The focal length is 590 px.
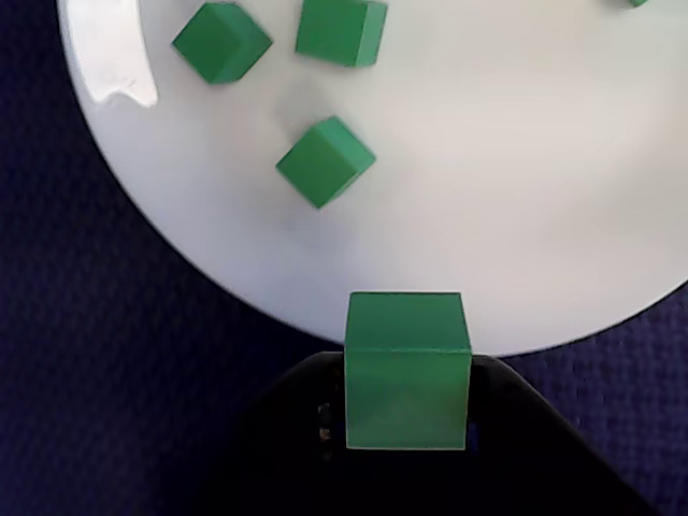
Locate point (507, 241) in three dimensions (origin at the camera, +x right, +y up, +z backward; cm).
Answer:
(4.3, 0.5, -20.9)

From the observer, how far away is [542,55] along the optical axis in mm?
187

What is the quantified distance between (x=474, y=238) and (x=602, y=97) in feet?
0.230

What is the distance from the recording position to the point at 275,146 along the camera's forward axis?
0.736ft

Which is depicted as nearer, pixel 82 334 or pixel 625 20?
pixel 625 20

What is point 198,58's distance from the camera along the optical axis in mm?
189

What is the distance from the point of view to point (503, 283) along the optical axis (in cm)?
21.1

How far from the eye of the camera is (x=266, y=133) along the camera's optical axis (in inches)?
8.78

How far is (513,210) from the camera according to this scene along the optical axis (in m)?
0.206

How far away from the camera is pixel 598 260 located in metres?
0.199

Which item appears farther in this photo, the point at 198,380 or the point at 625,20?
the point at 198,380

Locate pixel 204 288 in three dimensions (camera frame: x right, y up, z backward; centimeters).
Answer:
(-7.5, -1.4, -23.2)

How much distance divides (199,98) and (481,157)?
111 millimetres

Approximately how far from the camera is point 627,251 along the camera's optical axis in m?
0.194

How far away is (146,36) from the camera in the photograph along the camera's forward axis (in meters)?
0.205

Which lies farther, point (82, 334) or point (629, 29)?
point (82, 334)

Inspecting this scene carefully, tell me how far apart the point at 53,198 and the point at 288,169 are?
0.394ft

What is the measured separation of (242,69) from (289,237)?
0.069 m

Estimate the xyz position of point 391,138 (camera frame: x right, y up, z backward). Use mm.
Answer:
(2, 42, -212)

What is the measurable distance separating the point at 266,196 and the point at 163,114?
55 millimetres
